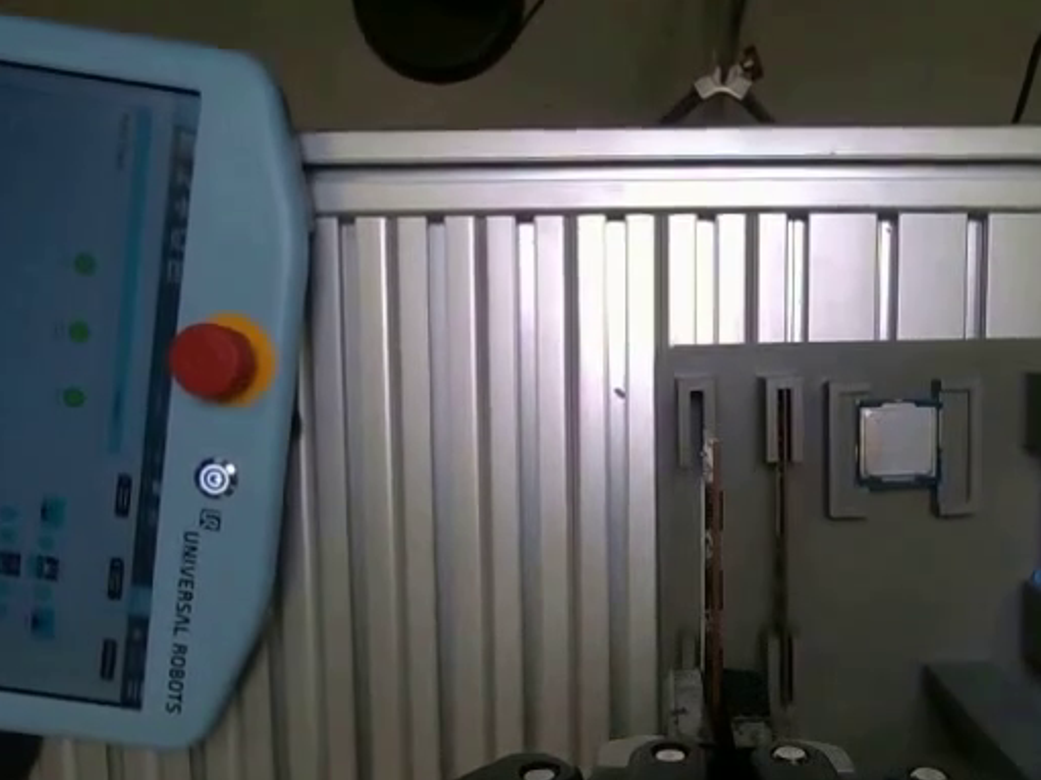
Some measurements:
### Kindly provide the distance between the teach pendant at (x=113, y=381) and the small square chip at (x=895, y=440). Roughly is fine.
Somewhere around 13 inches.

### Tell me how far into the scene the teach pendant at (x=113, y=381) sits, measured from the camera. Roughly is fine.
Maybe 13 inches.

